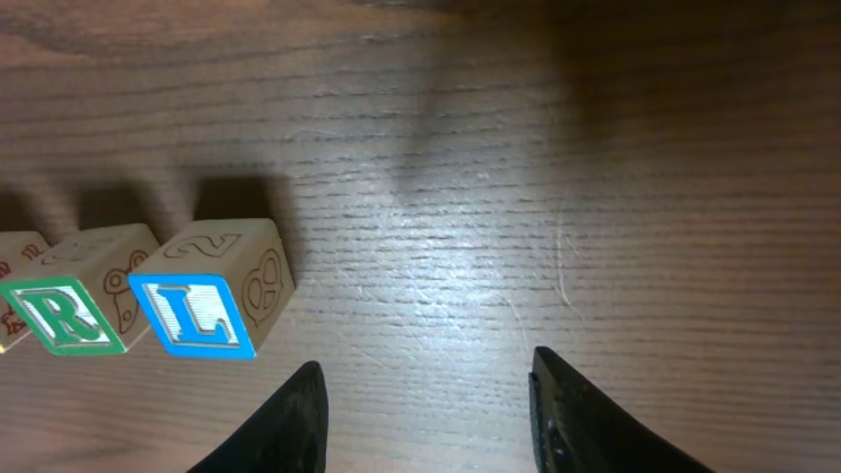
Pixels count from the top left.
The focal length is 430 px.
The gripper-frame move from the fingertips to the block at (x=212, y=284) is 5 cm to the left, 1 cm up and 2 cm forward.
